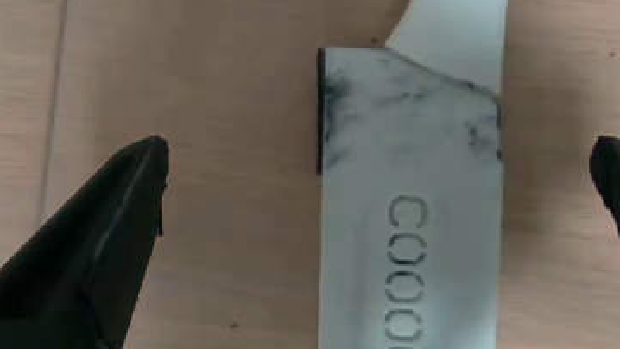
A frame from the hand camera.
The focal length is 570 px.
sensor-to-point at [524, 266] distance (centimeters)	16
the point at [49, 175] depth (from camera) (centimeters)	17
the point at [57, 7] observed depth (centimeters)	17
distance from camera to the point at [520, 232] (centimeters)	16
